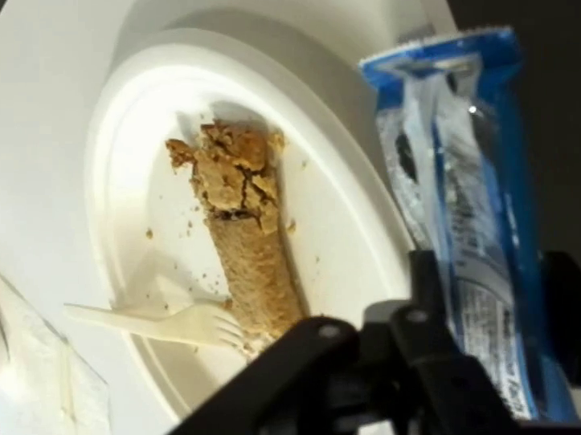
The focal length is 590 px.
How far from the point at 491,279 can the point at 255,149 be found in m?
0.114

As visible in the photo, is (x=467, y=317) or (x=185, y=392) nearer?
(x=467, y=317)

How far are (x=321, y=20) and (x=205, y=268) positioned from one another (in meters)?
0.143

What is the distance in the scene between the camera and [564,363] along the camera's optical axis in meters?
0.135

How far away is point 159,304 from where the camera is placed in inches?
13.09

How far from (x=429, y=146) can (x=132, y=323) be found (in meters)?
0.222

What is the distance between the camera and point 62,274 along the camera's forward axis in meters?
0.435

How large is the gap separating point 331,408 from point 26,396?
575 millimetres

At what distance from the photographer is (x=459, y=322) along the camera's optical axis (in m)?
0.151

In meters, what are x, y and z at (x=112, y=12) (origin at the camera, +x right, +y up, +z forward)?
(-0.079, 0.093, 0.283)

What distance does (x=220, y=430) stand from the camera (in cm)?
9.3

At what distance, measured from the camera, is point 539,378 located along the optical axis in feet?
0.464

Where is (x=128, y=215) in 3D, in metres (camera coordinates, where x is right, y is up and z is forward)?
(-0.082, 0.001, 0.319)

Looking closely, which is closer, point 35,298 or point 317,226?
point 317,226

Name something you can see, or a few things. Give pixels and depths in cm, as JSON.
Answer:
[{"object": "empty plastic snack pack", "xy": [458, 175], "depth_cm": 14.6}]

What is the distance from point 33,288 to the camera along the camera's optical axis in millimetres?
491

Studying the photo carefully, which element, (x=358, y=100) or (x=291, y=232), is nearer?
(x=358, y=100)

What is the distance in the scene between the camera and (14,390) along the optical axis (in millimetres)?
631
